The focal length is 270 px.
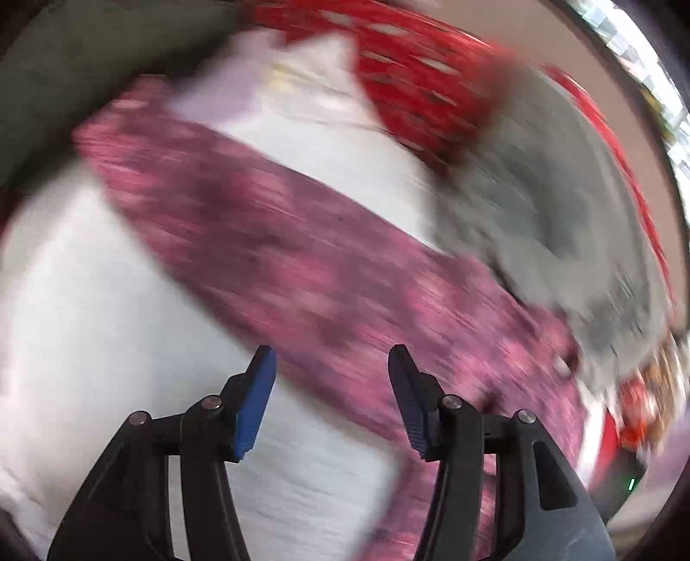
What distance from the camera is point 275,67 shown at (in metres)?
0.27

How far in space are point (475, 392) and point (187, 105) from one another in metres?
0.39

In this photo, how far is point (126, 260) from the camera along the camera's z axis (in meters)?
0.13

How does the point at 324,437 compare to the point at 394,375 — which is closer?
the point at 394,375

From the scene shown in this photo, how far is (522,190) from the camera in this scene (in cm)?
20.5

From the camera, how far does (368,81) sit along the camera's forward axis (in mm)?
288

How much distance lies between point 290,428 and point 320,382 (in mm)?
33

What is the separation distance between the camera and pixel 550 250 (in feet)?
0.69

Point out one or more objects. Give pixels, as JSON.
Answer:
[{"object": "pale bed", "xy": [86, 302]}]

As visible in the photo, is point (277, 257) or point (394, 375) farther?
point (277, 257)

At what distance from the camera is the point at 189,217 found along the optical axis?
16.0 centimetres

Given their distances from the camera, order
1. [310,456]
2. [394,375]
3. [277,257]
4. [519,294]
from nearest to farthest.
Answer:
[394,375], [310,456], [277,257], [519,294]

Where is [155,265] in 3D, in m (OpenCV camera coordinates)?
(-0.114, -0.012, 0.140)

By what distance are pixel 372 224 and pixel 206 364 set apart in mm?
165

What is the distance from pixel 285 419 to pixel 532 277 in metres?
0.26

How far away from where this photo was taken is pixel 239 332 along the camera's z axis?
5.74 inches

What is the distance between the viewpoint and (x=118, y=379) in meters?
0.10

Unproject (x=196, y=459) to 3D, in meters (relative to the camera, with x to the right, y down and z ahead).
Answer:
(-0.036, 0.046, 0.051)
